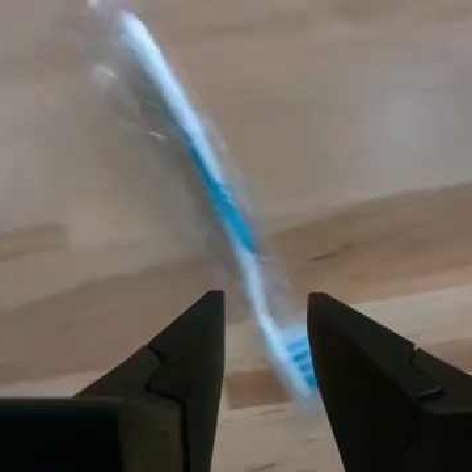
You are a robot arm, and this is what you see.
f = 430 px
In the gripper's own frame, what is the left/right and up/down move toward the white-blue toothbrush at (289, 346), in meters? 0.017 to the right, 0.050 down
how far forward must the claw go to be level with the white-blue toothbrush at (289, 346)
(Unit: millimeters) 59
